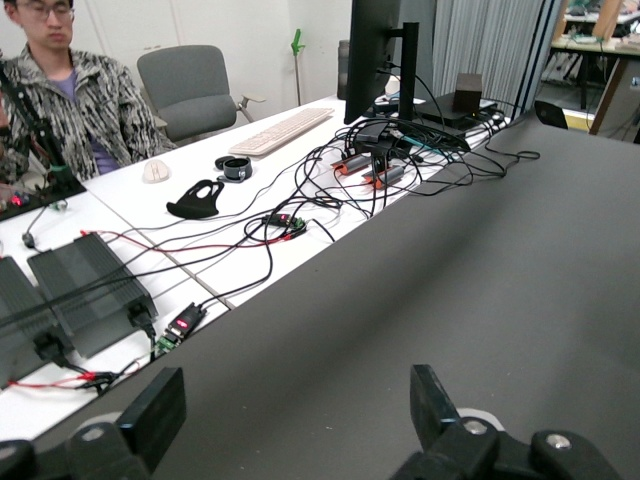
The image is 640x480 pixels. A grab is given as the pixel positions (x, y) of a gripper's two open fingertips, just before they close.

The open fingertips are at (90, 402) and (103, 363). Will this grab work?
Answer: Yes

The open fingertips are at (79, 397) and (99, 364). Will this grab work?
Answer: Yes

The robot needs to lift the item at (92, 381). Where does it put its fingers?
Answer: [[89, 395], [105, 368]]

